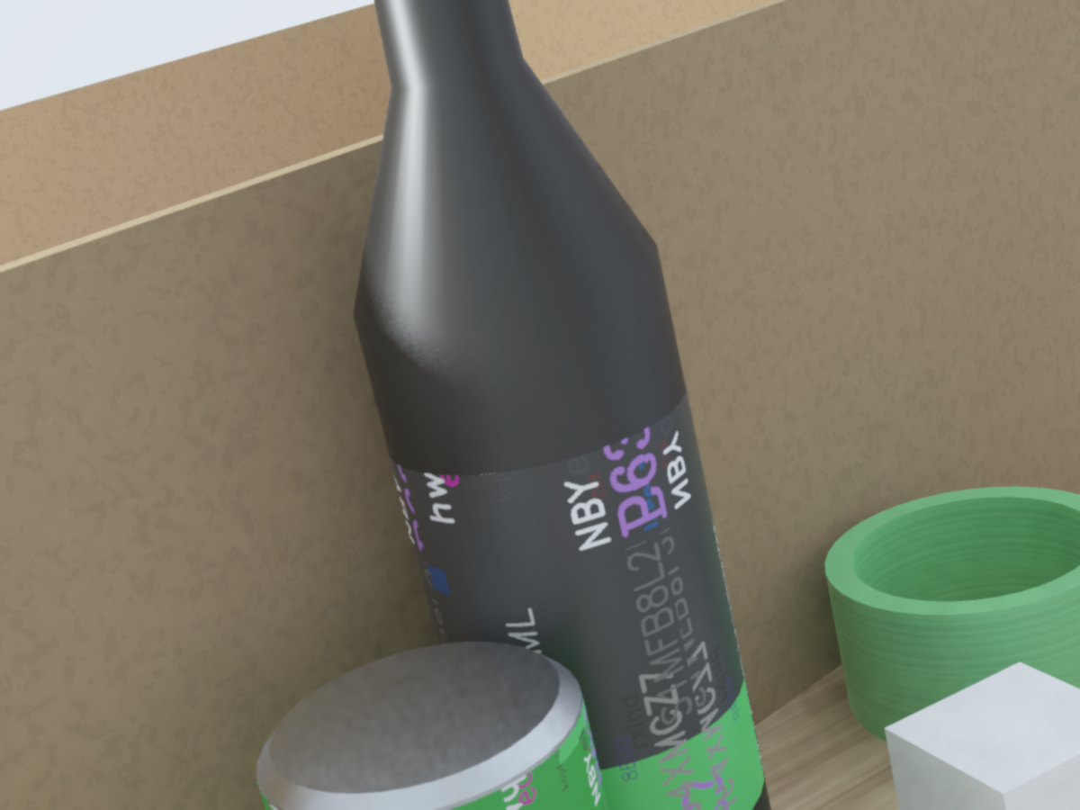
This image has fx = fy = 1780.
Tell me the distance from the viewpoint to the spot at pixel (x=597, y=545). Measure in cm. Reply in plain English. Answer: 42 cm or so.
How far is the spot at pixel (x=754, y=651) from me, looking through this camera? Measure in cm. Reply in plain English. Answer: 57 cm, roughly.
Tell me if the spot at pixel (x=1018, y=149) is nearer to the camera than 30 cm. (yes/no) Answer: no
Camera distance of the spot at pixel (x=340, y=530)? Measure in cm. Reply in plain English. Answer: Roughly 46 cm from the viewpoint.
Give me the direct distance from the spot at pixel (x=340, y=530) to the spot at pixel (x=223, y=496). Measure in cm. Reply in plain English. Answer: It's about 4 cm.
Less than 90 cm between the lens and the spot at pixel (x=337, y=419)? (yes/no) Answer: yes
